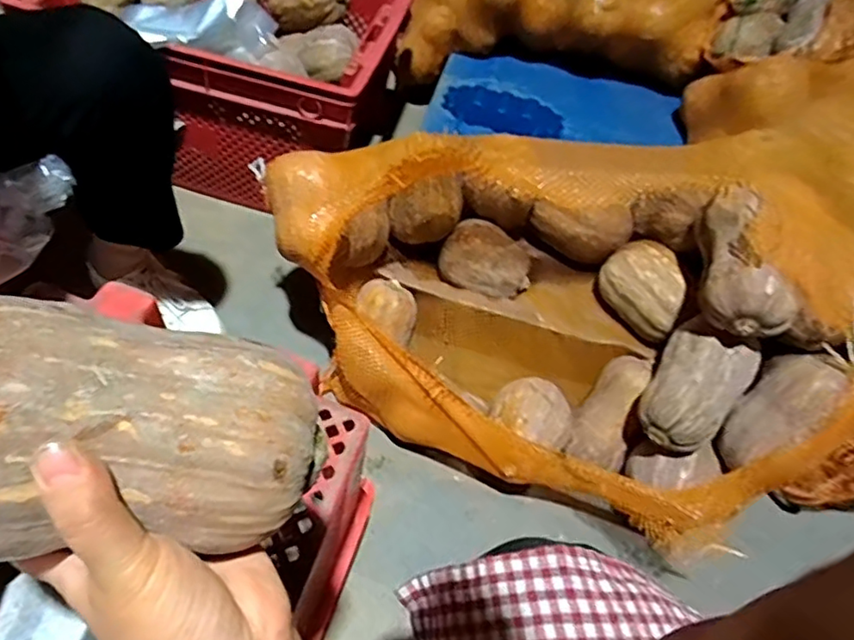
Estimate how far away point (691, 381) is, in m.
0.672
